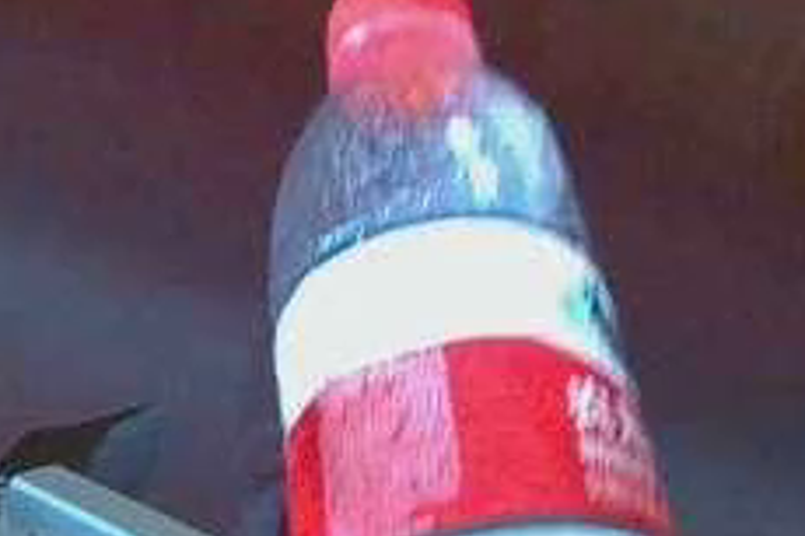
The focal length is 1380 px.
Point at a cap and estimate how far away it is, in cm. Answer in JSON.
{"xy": [404, 15], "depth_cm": 29.5}
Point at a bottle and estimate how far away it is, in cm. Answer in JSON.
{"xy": [453, 373], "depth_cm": 20.9}
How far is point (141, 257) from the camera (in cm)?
29.8
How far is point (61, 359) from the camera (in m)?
0.276
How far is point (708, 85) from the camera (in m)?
0.373
